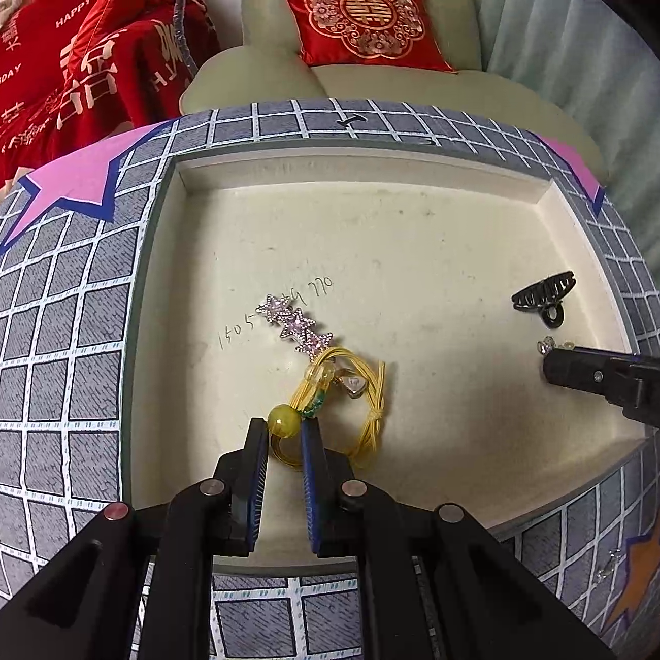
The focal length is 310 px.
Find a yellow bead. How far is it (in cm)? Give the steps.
Position in the image: (283, 420)
Edges: (267, 421), (300, 421)
Size in pixels = 300 - 267 = 33 px
Real size ≈ 1.3 cm
Depth = focal length · real size / size in pixels = 310 · 1.3 / 33 = 12.2 cm
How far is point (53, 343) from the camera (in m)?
0.156
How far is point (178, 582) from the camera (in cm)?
4.4
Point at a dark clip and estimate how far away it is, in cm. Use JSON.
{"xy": [542, 299], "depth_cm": 13.2}
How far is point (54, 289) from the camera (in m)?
0.171
